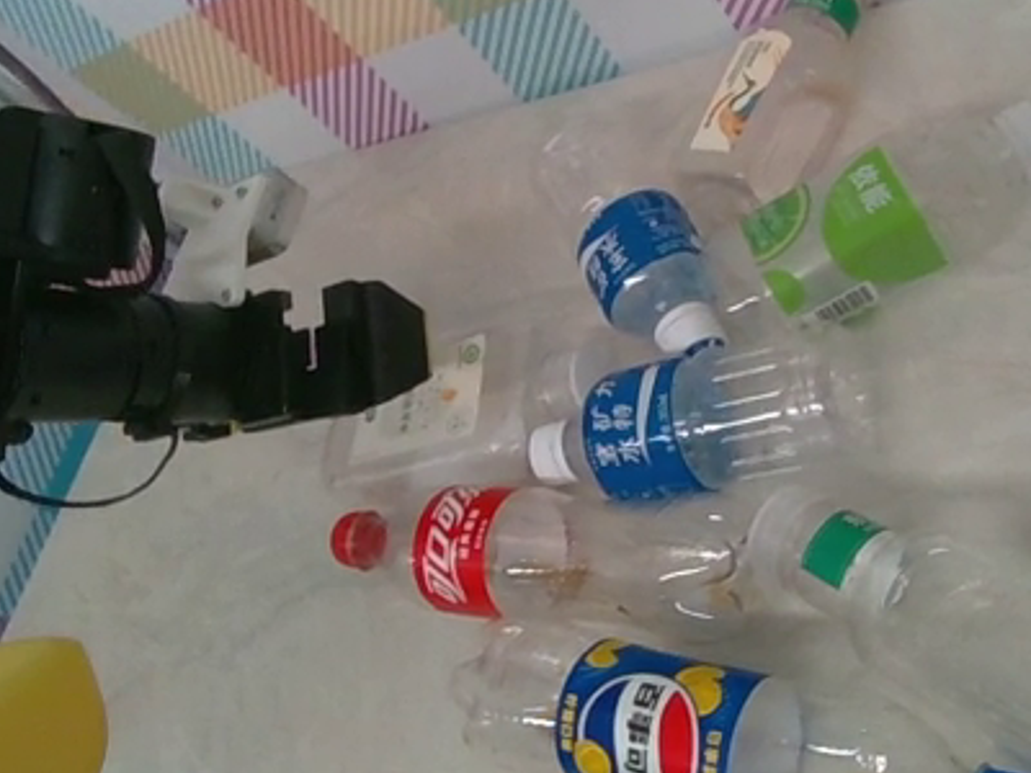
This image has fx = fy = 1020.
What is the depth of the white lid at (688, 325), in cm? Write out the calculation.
Physical size ~ 3.1 cm
Endpoints: (656, 335), (718, 317)
Size in the image = sqrt((718 - 656)**2 + (335 - 317)**2) = 65 px
Depth = focal length * physical size / size in the image = 1020 * 3.1 / 65 = 48.6 cm
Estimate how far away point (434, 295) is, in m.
0.671
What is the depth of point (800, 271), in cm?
44.7
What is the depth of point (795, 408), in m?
0.417
